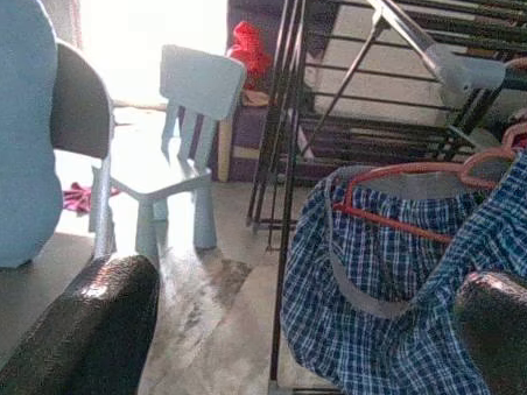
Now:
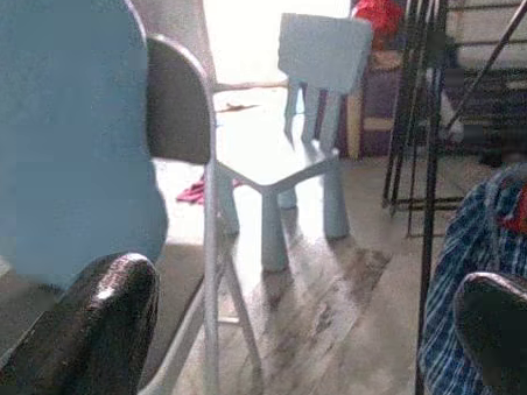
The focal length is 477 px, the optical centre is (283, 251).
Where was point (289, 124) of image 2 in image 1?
[166, 143]
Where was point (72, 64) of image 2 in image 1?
out of view
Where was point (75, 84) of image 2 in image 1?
out of view
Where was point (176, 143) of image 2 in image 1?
[78, 137]
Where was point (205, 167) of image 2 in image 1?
[103, 161]
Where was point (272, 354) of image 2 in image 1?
hidden
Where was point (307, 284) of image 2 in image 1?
[176, 288]
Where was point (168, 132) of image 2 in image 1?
[70, 126]
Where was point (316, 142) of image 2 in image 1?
[191, 161]
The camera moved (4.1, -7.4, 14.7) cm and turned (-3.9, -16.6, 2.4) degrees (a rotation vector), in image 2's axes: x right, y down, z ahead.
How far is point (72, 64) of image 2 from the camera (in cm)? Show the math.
In image 1: out of view, so can't triangulate
Estimated depth ≈ 62.9 cm
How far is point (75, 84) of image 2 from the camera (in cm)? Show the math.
In image 1: out of view, so can't triangulate
Estimated depth ≈ 63.4 cm
